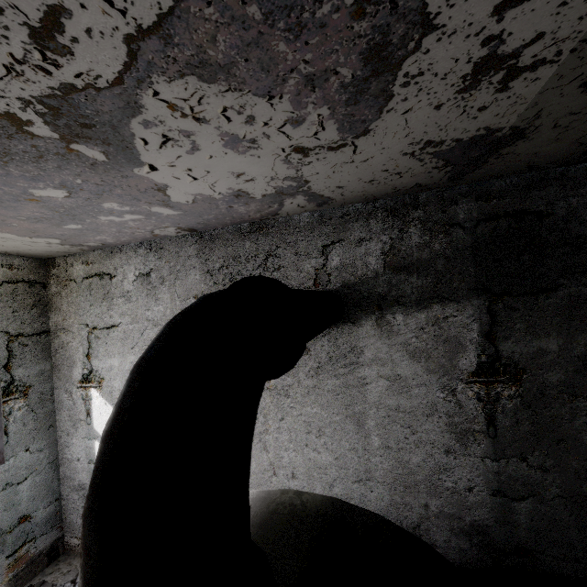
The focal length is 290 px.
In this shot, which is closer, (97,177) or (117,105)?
(117,105)

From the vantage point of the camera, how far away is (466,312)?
458cm

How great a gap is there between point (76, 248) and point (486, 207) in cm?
786

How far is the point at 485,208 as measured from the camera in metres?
4.51

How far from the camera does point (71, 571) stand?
247 inches

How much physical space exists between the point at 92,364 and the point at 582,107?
8911mm

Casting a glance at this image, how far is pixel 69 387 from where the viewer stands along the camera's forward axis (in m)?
6.82

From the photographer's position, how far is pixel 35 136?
2465 mm

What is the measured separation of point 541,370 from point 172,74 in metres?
5.66

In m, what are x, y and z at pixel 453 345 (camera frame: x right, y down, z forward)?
(2.52, 0.82, 4.63)

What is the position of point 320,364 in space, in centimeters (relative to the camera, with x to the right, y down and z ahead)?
(48, 126, 521)

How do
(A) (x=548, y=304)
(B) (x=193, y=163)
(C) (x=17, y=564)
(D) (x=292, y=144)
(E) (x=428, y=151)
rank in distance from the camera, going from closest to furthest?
1. (D) (x=292, y=144)
2. (B) (x=193, y=163)
3. (E) (x=428, y=151)
4. (A) (x=548, y=304)
5. (C) (x=17, y=564)

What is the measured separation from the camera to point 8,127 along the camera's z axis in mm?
2322

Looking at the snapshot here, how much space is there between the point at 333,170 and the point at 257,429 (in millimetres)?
4667

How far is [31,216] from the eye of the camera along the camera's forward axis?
428 centimetres

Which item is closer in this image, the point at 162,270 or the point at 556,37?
the point at 556,37

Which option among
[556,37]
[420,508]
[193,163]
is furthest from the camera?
[420,508]

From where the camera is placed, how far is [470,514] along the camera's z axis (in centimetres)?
455

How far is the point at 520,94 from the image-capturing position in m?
2.51

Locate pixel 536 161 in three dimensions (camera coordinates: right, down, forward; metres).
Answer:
(3.28, -1.78, 3.96)

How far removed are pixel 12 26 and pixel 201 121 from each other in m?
1.16

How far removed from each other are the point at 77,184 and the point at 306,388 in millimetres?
4453
